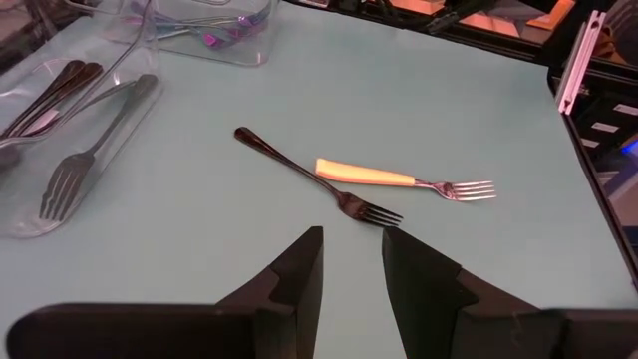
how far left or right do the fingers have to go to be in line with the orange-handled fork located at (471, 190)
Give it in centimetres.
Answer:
16.1 centimetres right
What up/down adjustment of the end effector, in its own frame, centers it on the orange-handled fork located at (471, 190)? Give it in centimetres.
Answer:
8.0 centimetres down
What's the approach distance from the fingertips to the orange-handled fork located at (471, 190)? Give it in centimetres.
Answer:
25.0 centimetres
